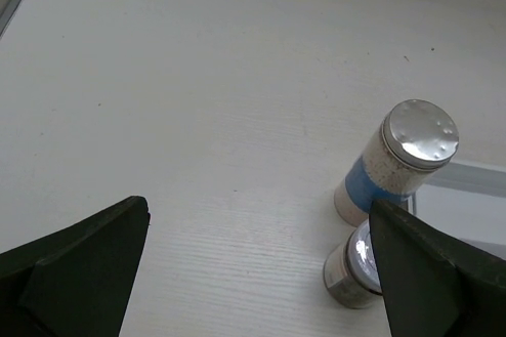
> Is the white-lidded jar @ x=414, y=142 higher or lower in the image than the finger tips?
The white-lidded jar @ x=414, y=142 is higher in the image.
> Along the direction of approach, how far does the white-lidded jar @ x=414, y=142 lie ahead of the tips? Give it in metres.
It's 0.119 metres.
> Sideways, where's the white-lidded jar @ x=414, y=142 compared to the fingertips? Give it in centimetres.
That's 11.1 centimetres to the right.
